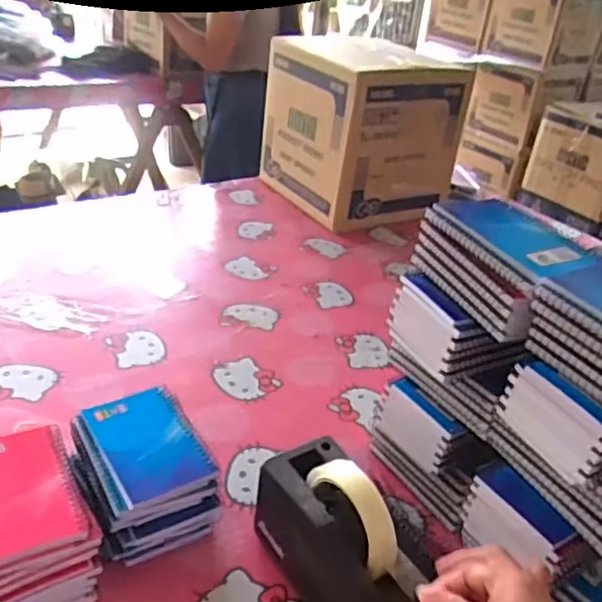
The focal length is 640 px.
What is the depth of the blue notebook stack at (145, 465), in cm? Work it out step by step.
Edges: (117, 399), (177, 547)
True span ≈ 15.0 cm
Apparent span = √((177 − 117)² + (547 − 399)²) = 160 px
Distance = focal length × true span / apparent span = 640 × 15.0 / 160 = 60.0 cm
